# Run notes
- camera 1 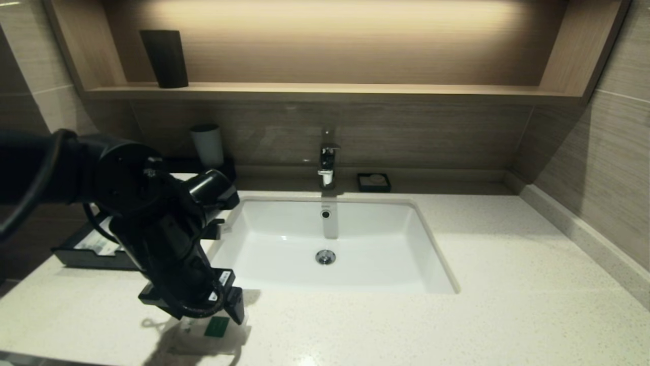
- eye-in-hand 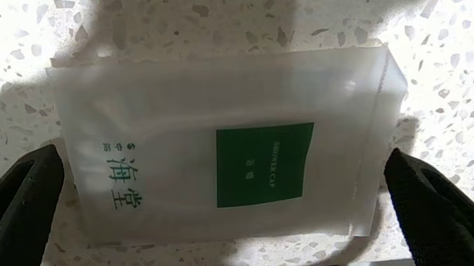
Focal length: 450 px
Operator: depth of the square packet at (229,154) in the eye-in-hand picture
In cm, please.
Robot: 13.2
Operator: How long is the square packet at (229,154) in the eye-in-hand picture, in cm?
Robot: 9.8
